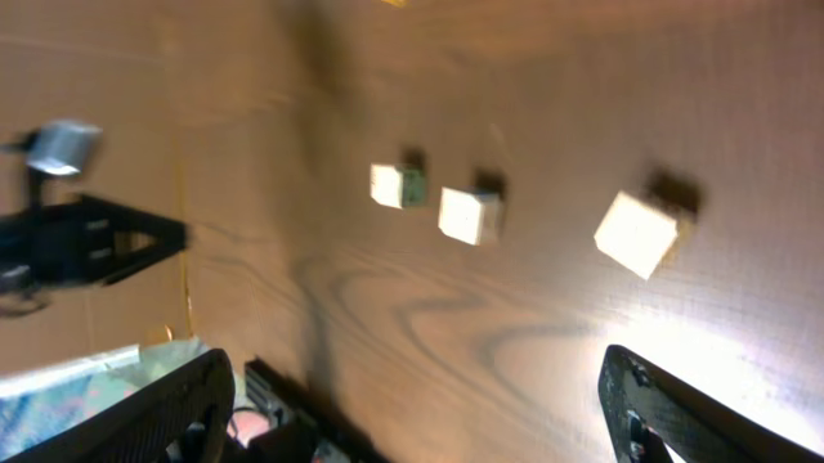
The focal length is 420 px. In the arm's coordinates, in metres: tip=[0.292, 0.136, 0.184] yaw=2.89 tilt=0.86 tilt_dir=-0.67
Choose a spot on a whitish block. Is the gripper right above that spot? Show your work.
Whitish block: at (636, 233)
Spot straight below the gripper: (648, 274)
Gap right in the image ≈ -0.006 m
Gap up in the image ≈ 0.021 m
Image right, in the arm's axes = (cos(yaw), sin(yaw)) = (cos(2.89), sin(2.89)) = (-0.969, 0.249)
Image up, in the arm's axes = (-sin(yaw), cos(yaw)) = (-0.249, -0.969)
Move = gap right × image right + gap up × image up = -0.006 × (-0.969, 0.249) + 0.021 × (-0.249, -0.969) = (0.001, -0.022) m
Target = tip + move = (0.292, 0.136) + (0.001, -0.022) = (0.293, 0.114) m
Length of the move = √(0.001² + (-0.022)²) = 0.022 m
Lined up (within 0.02 m)? 0.022 ≥ 0.02, so no
